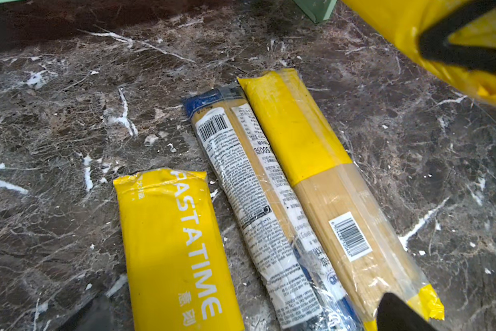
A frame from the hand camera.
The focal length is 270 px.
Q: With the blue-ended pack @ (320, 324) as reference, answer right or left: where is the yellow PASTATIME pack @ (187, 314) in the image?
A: Left
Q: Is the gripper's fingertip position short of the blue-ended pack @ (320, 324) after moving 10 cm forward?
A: No
